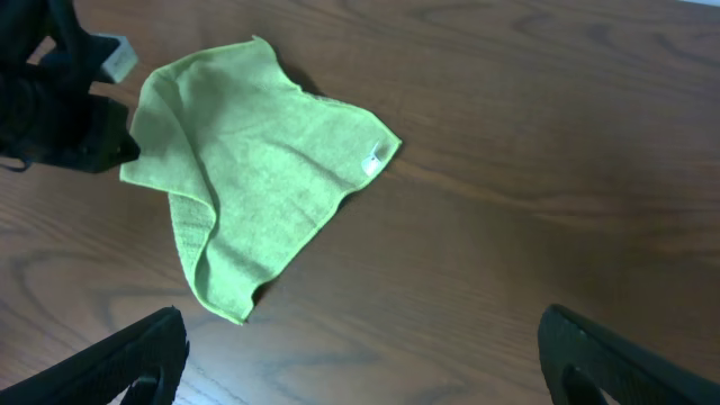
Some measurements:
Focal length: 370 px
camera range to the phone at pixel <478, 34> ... Not in frame
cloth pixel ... <249, 179>
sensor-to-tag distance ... 41.4cm
